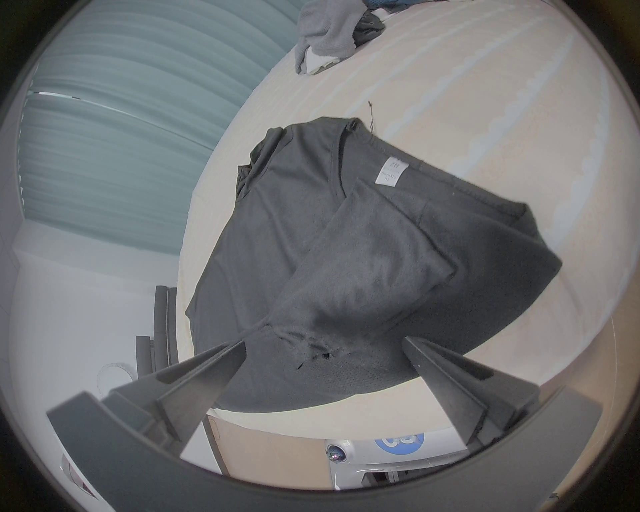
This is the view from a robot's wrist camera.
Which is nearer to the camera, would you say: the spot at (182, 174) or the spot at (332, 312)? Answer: the spot at (332, 312)
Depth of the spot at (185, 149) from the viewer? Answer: 108.1 cm
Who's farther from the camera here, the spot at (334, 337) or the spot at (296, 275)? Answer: the spot at (296, 275)
